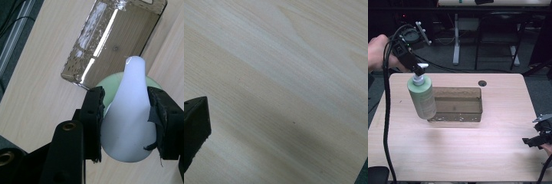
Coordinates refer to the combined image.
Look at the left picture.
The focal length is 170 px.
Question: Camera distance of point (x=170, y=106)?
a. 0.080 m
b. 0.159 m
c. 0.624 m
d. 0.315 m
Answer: a.

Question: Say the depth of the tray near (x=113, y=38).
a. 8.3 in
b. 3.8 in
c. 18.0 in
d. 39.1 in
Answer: c.

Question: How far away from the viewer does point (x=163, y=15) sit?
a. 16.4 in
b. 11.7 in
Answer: a.

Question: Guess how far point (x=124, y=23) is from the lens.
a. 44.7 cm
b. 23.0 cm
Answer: a.

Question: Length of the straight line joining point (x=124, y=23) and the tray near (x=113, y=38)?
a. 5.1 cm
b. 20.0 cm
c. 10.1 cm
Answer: a.

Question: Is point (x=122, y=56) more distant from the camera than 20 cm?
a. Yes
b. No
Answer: a.

